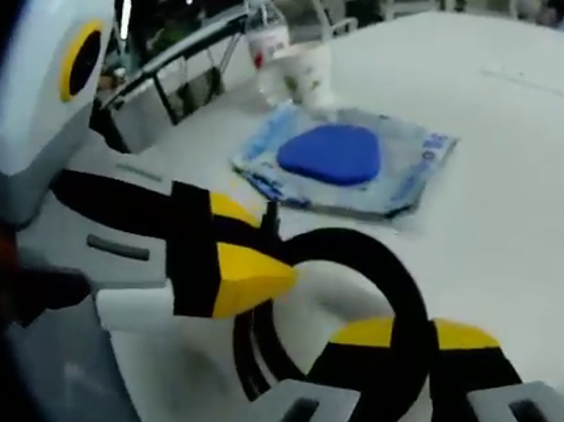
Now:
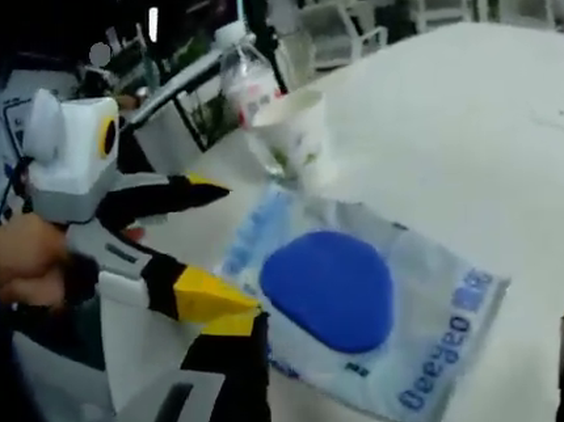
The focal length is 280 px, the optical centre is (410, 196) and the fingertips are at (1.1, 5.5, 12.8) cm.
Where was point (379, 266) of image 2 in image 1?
[370, 137]
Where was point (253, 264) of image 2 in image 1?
[268, 151]
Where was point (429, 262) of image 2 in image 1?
[405, 133]
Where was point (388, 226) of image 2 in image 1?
[376, 117]
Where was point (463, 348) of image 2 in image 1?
[432, 165]
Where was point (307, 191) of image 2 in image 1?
[310, 108]
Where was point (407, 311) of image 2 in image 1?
[390, 158]
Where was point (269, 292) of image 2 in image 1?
[284, 163]
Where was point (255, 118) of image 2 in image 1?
[274, 55]
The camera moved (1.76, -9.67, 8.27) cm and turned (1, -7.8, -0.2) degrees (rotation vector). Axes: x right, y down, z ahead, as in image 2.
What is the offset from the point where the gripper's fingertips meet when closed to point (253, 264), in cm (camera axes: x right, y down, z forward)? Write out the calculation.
Match in image 1: (268, 151)
Lens distortion: too large to triangulate
Depth ≈ 19.6 cm
Right of the camera ≈ -12.7 cm
Down from the camera ≈ 5.5 cm
From the fingertips = (right, down, depth) − fingertips = (-12.7, 5.5, 19.6) − (1.1, 5.5, 12.8) = (-13.8, 0.0, 6.8) cm
Is that point where the fingertips would close? no
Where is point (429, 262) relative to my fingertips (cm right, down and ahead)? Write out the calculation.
Match in image 1: (405, 133)
Lens distortion: small
Corrected for the turn = (405, 133) rotated by (-1, 7.8, 0.2) degrees = (443, 138)
Parallax in y = 138 − 262 = -124 px
Pixels from centre = 138 − 196 = -58 px
Depth = (focal length × move down − pixels from centre × move ahead) ÷ parallax = (280 × (-9.67) − (-58) × 8.27) ÷ (-124) = (-2707.6 − (-479.66)) ÷ (-124) = -2227.94 ÷ (-124) = 18.0 cm
Right of the camera ≈ 1.3 cm
Down from the camera ≈ 4.4 cm
From the fingertips = (right, down, depth) − fingertips = (1.3, 4.4, 18.0) − (1.1, 5.5, 12.8) = (0.2, -1.1, 5.2) cm
Is that point where the fingertips would close? no
